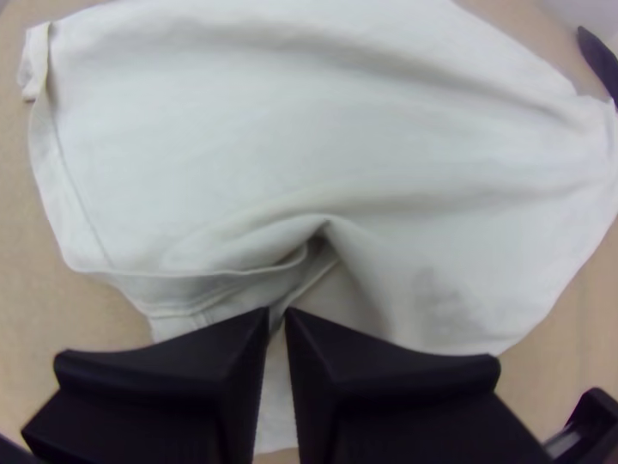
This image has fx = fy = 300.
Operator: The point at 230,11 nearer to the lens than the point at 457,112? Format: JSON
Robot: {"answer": true}
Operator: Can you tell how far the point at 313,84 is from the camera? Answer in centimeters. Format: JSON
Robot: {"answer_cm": 14.2}
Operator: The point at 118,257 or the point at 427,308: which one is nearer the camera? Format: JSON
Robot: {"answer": "point at 118,257"}
